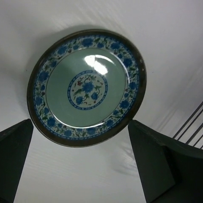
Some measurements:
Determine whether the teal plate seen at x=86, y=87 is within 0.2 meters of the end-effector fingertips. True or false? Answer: True.
